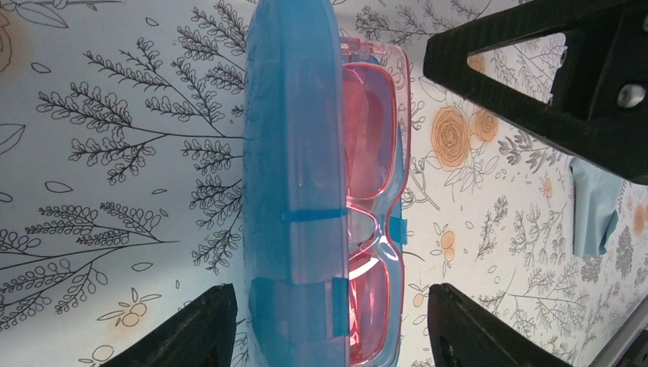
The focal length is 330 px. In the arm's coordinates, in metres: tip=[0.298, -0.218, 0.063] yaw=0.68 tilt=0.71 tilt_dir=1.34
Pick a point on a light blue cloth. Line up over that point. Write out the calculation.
Light blue cloth: at (597, 183)
Where the gripper would land: (258, 260)
Error right in the picture ~ 0.343 m
Error up in the picture ~ 0.023 m
Picture right, in the arm's axes = (cos(yaw), sin(yaw)) = (cos(0.68), sin(0.68)) = (0.778, 0.629)
Picture up, in the arm's axes = (-sin(yaw), cos(yaw)) = (-0.629, 0.778)
Move = error right * picture right + error up * picture up = 0.343 * (0.778, 0.629) + 0.023 * (-0.629, 0.778) = (0.252, 0.234) m
Target = tip + move = (0.298, -0.218) + (0.252, 0.234) = (0.550, 0.016) m
Distance to move = sqrt(0.252**2 + 0.234**2) = 0.344 m
Lined up before moving (within 0.02 m)? 0.344 >= 0.02, so no
